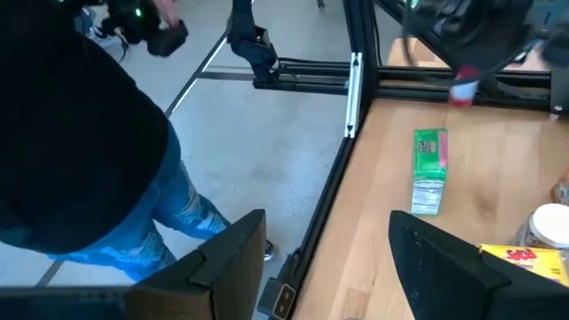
Would you be wrong to say the green box at column 430, row 164 is in neither the centre nor the left of the picture?
[A] no
[B] yes

[A] no

After giving the photo a quarter turn to the right, is the gripper above or below the white-capped jar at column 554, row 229?
[A] above
[B] below

[A] above

